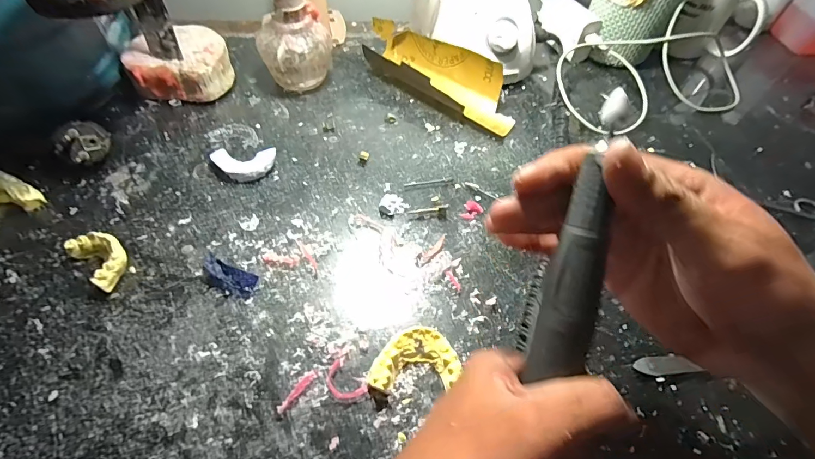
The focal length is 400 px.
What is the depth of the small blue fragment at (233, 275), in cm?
30.0
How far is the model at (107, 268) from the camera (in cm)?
29.5
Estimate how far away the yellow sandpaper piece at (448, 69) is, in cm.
44.7
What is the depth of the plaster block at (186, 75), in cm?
42.1
